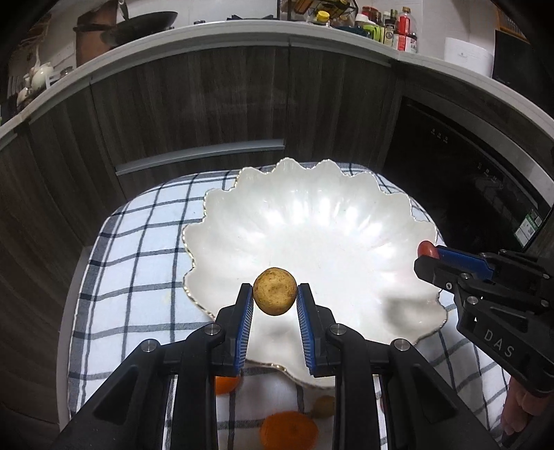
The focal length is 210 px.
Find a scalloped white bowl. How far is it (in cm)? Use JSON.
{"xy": [347, 238], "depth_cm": 27.8}
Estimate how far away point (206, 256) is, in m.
0.206
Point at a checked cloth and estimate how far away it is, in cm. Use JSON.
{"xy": [133, 299], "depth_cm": 20.6}
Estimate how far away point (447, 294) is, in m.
0.211
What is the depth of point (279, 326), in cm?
19.4
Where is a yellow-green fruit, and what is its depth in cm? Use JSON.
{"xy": [274, 293], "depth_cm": 10.9}
